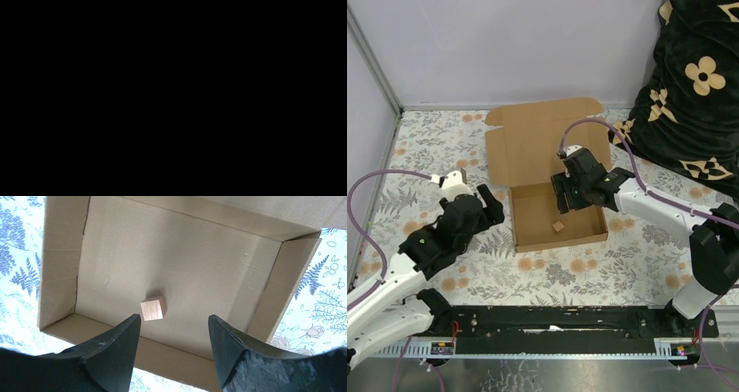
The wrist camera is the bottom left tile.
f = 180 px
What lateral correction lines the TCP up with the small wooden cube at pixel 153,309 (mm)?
26 millimeters to the left to line up with the small wooden cube at pixel 153,309.
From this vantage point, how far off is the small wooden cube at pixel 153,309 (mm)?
Its depth is about 224 millimeters.
